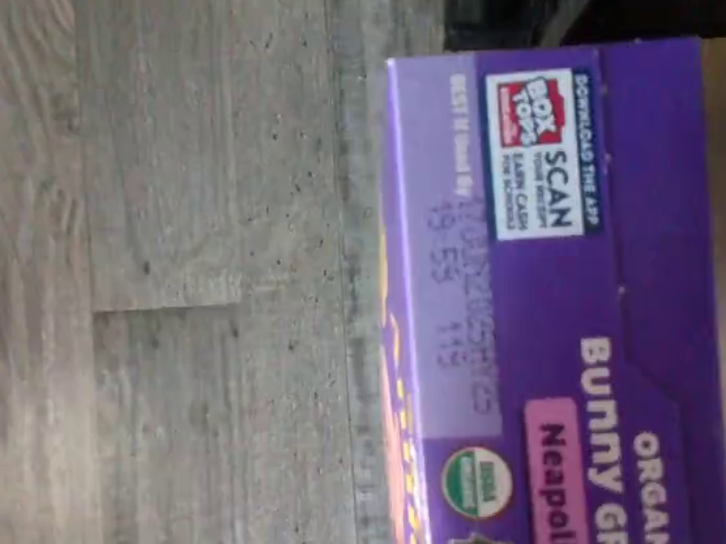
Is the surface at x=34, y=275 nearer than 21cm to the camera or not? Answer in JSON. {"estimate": false}
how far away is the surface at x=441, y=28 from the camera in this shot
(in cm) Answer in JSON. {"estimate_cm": 44.7}
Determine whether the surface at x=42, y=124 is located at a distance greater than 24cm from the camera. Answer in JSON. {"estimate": true}
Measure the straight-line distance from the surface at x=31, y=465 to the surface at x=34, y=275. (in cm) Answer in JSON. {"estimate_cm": 10.6}
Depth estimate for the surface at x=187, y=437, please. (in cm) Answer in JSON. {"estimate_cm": 44.1}
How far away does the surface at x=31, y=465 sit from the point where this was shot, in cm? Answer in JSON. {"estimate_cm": 44.2}
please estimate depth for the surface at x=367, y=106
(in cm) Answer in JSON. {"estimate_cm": 44.6}
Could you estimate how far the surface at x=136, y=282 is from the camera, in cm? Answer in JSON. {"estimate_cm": 44.4}
